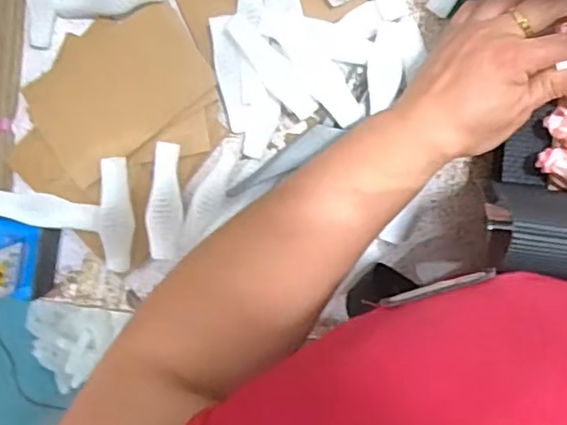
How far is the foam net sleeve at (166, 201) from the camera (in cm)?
48.7
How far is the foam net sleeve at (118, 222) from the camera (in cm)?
48.9
